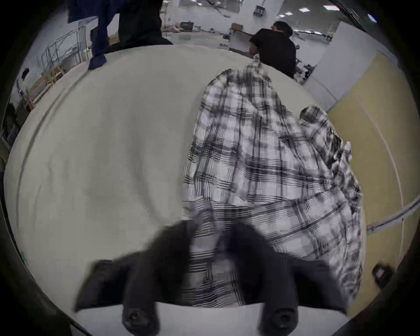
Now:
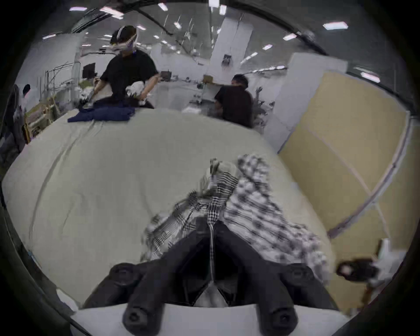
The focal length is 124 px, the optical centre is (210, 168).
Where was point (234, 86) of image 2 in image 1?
[275, 32]
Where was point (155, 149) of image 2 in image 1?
[167, 78]
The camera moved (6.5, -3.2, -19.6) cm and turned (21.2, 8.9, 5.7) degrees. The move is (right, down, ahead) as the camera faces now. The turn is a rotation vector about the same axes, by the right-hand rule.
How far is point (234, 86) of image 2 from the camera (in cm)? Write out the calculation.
In image 1: (275, 32)
Lens distortion: too large to triangulate
Depth by eye ~ 119.4 cm
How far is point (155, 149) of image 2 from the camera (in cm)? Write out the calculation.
In image 1: (167, 78)
Lens distortion: too large to triangulate
Depth by eye ~ 48.9 cm
